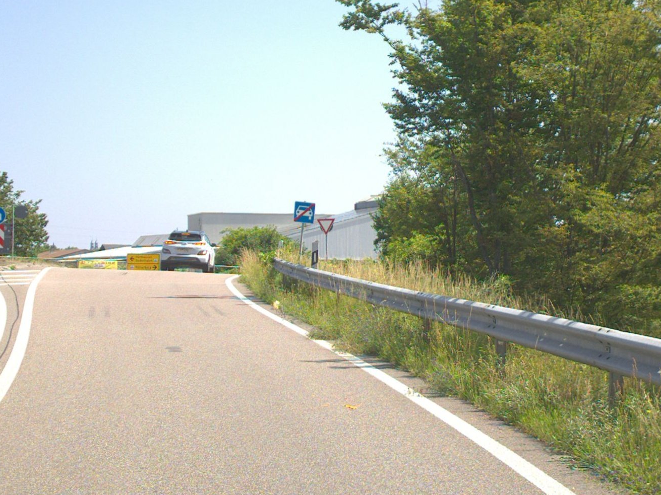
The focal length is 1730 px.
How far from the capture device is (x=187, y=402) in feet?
50.0

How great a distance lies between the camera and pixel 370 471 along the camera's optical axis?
1094cm

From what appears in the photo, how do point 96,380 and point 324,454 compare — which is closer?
point 324,454

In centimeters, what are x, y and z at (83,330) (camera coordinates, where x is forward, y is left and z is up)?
(2511, 359, -120)

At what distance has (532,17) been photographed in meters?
35.1

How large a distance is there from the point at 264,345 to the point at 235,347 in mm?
437

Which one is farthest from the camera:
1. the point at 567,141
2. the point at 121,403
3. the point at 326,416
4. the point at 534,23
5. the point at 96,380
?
the point at 567,141

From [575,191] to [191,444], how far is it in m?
25.3

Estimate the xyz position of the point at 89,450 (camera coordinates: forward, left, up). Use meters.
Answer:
(12.02, 1.68, -1.41)

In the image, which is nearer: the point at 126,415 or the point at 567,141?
the point at 126,415

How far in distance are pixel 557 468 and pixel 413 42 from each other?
2737 cm

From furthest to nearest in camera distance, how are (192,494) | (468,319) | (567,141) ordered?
(567,141)
(468,319)
(192,494)

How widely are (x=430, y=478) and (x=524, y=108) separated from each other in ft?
82.4

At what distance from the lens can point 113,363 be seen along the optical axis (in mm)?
19505

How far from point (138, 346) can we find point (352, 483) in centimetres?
1182

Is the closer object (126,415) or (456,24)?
(126,415)

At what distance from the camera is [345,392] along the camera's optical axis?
1612cm

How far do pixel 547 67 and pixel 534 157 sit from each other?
2591 millimetres

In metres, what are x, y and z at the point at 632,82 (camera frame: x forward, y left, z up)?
(32.73, -5.71, 3.11)

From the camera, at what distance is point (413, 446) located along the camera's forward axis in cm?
1214

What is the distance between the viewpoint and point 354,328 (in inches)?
927

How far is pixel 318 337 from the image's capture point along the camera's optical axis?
78.2 feet

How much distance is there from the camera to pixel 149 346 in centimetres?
2197
